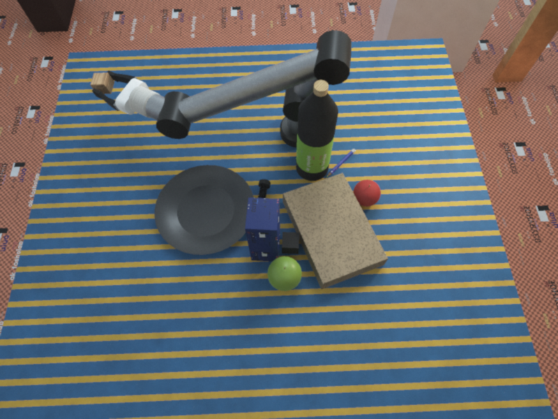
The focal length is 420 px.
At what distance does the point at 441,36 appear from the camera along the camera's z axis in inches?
88.29

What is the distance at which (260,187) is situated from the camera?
43.01 inches

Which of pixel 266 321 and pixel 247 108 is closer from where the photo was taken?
pixel 266 321

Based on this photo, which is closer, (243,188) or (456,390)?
(456,390)

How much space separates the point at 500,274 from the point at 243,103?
72.9 cm

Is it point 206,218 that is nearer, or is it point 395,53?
point 206,218

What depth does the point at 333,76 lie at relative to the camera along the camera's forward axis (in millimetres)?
923

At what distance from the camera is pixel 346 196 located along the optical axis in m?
1.05

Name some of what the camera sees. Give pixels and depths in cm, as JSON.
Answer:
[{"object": "box", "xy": [263, 228], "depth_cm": 85.6}, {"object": "pencil", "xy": [342, 162], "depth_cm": 113.6}, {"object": "bolt", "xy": [264, 188], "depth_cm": 108.8}]

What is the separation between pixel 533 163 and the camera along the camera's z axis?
220.3 cm

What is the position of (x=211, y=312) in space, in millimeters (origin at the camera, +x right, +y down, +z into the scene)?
(-155, 236, 972)

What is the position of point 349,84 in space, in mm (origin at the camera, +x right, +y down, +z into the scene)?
(212, -376, 1269)

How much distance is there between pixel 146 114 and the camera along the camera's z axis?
3.422 feet

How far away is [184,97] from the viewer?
1.01 m

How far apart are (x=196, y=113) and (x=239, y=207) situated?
255 millimetres

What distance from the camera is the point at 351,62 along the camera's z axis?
130.8 cm

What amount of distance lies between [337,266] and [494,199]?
1.49 meters

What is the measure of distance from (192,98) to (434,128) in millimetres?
675
